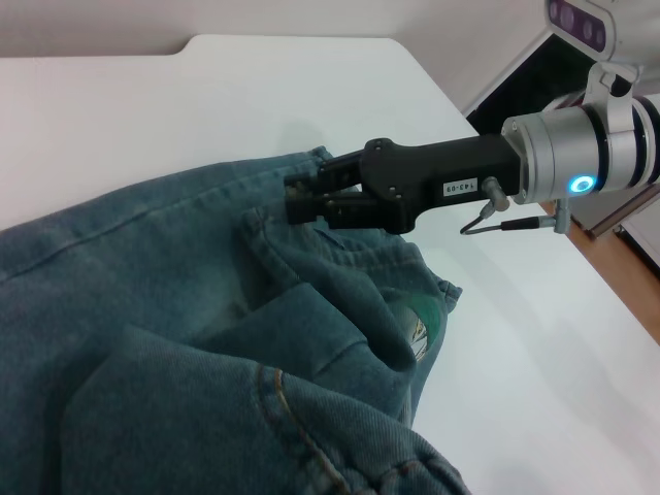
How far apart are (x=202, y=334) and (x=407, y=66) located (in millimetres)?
568

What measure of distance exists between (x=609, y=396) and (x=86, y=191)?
1.651ft

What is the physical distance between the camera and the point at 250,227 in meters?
0.40

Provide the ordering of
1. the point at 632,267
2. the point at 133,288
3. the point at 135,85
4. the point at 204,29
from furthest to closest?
the point at 632,267, the point at 204,29, the point at 135,85, the point at 133,288

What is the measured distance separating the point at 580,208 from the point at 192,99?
2772 millimetres

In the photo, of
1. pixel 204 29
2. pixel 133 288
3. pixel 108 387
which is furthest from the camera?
pixel 204 29

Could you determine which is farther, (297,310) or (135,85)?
(135,85)

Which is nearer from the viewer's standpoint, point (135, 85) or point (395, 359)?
point (395, 359)

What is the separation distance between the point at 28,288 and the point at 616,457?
1.599 ft

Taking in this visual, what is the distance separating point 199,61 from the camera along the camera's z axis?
1.705 ft

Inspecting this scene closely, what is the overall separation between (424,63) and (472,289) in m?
0.55

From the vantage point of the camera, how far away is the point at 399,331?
1.189ft

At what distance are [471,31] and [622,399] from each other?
651mm

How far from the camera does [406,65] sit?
0.81 meters

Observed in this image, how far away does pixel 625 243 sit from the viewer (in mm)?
3172

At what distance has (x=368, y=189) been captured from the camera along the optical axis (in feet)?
1.24

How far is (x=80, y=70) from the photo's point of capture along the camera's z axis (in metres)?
0.43

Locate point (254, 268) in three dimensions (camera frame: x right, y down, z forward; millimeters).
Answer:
(-44, 12, 403)

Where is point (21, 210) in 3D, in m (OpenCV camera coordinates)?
(-0.158, -0.020, 0.331)

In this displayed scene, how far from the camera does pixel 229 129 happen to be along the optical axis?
48.9cm

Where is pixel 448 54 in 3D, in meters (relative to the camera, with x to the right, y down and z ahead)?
(0.207, -0.325, 1.047)

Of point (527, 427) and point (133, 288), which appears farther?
point (527, 427)

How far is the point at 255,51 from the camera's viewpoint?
0.59m
